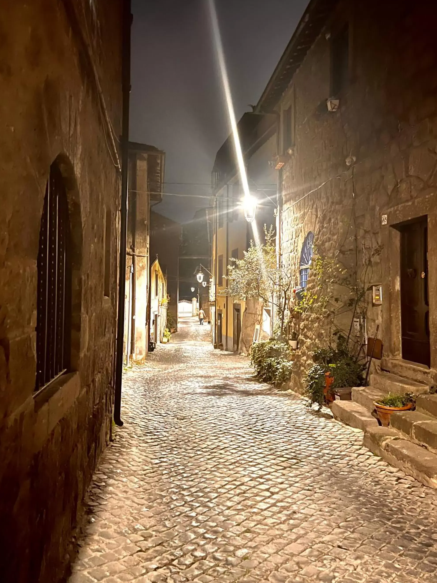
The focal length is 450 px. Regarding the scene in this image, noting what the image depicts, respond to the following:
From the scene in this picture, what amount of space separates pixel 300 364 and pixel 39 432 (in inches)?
305

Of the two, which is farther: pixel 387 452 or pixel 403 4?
pixel 403 4

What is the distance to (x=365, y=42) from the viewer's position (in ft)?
25.0

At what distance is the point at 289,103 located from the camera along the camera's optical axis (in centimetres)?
1216

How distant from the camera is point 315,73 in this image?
9918 millimetres

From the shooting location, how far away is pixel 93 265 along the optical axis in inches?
161

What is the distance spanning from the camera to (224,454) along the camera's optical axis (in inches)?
208

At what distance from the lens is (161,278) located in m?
27.3

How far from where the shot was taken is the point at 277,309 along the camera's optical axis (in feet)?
42.0

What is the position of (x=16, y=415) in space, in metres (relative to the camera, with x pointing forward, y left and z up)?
(1.84, 0.81, -0.50)

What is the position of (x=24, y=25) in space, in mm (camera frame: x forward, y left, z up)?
(1780, 768, 1052)

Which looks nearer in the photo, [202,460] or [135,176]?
[202,460]

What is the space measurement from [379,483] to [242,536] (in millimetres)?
1663

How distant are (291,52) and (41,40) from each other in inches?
390

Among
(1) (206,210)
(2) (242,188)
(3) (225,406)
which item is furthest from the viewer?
(1) (206,210)

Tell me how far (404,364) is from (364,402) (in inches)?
30.9

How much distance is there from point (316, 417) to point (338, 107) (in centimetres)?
571

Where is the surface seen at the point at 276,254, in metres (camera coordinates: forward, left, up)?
(13.33, -1.71, 1.08)

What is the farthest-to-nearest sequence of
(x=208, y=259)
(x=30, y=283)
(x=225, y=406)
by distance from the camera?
(x=208, y=259) → (x=225, y=406) → (x=30, y=283)

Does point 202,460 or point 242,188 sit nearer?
point 202,460

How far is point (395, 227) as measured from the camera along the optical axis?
673 cm

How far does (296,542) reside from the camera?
10.6ft

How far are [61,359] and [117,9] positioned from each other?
16.9 feet
